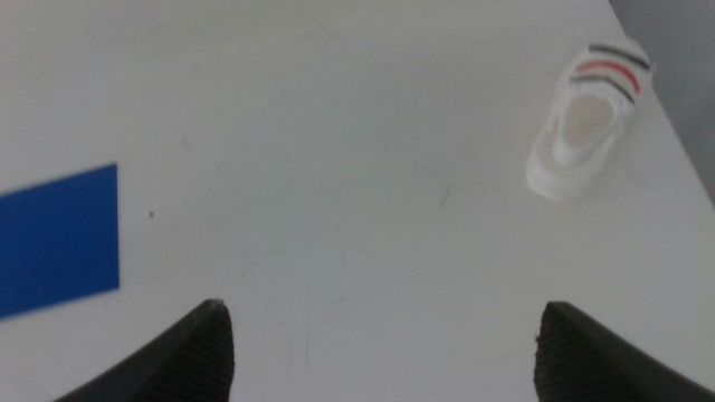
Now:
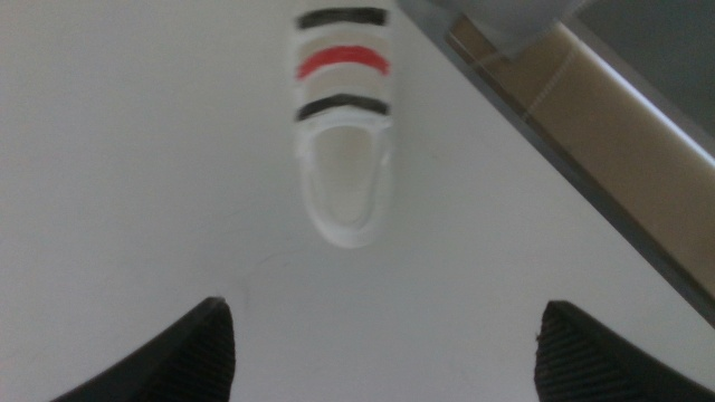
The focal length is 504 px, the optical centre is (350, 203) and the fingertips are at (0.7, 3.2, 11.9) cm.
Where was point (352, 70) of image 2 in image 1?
[619, 73]
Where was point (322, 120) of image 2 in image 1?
[588, 86]
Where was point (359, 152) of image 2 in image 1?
[595, 129]
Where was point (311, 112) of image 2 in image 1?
[582, 79]
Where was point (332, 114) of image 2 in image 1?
[597, 83]
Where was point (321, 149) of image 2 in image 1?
[573, 110]
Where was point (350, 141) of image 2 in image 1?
[595, 116]
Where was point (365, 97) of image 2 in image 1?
[622, 88]
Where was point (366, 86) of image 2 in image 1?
[625, 85]
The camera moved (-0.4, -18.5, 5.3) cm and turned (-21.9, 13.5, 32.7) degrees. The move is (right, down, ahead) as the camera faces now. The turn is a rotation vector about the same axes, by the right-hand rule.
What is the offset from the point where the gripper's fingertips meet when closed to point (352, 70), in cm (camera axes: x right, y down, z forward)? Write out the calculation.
In image 1: (619, 73)
Lens distortion: small
Without the rotation = (619, 73) rotated by (21.9, -13.5, -32.7) degrees = (346, -260)
Parallax in y = -260 − 70 = -330 px
Pixels from centre = -260 − 203 = -463 px
Depth = (focal length × move down − pixels from centre × move ahead) / parallax = (504 × (-18.5) − (-463) × 5.3) / (-330) = (-9324 − (-2453.9)) / (-330) = -6870.1 / (-330) = 20.8 cm
Right of the camera = (x − centre x) × depth / focal length = (352 − 350) × 20.8 / 504 = 0.1 cm
Down from the camera = (y − centre y) × depth / focal length = (70 − 203) × 20.8 / 504 = -5.5 cm
From the fingertips = (right, down, depth) − fingertips = (0.1, -5.5, 20.8) − (0.7, 3.2, 11.9) = (-0.6, -8.7, 8.9) cm
Would the fingertips close on that exact spot? no
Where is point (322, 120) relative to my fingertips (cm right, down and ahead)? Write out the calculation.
In image 1: (588, 86)
Lens distortion: small
Without the rotation = (588, 86) rotated by (21.9, -13.5, -32.7) degrees = (324, -226)
Parallax in y = -226 − 120 = -346 px
Pixels from centre = -226 − 203 = -429 px
Depth = (focal length × move down − pixels from centre × move ahead) / parallax = (504 × (-18.5) − (-429) × 5.3) / (-346) = (-9324 − (-2273.7)) / (-346) = -7050.3 / (-346) = 20.4 cm
Right of the camera = (x − centre x) × depth / focal length = (322 − 350) × 20.4 / 504 = -1.1 cm
Down from the camera = (y − centre y) × depth / focal length = (120 − 203) × 20.4 / 504 = -3.4 cm
From the fingertips = (right, down, depth) − fingertips = (-1.1, -3.4, 20.4) − (0.7, 3.2, 11.9) = (-1.8, -6.6, 8.5) cm
Would the fingertips close on that exact spot? no
